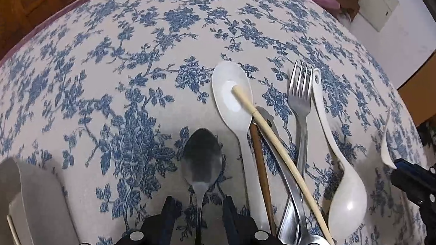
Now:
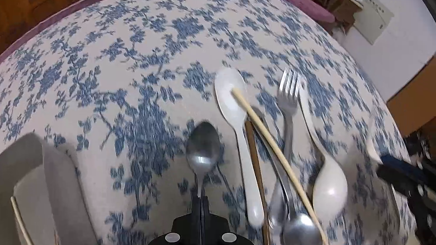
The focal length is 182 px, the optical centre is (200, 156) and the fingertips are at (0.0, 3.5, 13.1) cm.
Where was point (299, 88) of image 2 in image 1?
[312, 82]
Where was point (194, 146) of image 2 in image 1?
[189, 159]
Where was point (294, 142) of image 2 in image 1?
[309, 148]
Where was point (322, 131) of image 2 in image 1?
[339, 133]
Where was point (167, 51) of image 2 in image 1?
[157, 46]
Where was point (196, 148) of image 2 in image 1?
[192, 161]
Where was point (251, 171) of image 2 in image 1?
[257, 186]
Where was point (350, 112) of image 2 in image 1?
[367, 107]
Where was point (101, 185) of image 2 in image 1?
[88, 206]
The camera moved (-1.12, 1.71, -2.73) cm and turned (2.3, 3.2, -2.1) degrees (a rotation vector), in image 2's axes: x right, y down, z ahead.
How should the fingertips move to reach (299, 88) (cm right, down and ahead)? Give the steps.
Same point in image 1: (312, 82)
Lens distortion: too large to triangulate
Estimated depth ≈ 19.0 cm
Right of the camera ≈ 12.3 cm
Down from the camera ≈ -8.4 cm
Offset = (right, down, depth) − fingertips = (12.3, -8.4, 19.0) − (0.0, 3.5, 13.1) = (12.3, -11.9, 5.9) cm
Between the fingers? no
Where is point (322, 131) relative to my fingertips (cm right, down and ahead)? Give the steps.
Same point in image 1: (339, 133)
Lens distortion: large, but it mostly cancels out here
With the camera's turn undone = (339, 133) rotated by (-2.3, -3.2, 2.1) degrees = (324, 146)
Disparity in y = 146 − 131 = 15 px
Pixels from centre = 146 − 156 = -10 px
Depth = (focal length × move down − pixels from centre × move ahead) ÷ disparity = (182 × 1.71 − (-10) × (-2.73)) ÷ 15 = (311.22 − 27.3) ÷ 15 = 283.92 ÷ 15 = 18.9 cm
Right of the camera ≈ 15.4 cm
Down from the camera ≈ -3.1 cm
Offset = (right, down, depth) − fingertips = (15.4, -3.1, 18.9) − (0.0, 3.5, 13.1) = (15.4, -6.6, 5.8) cm
Between the fingers? no
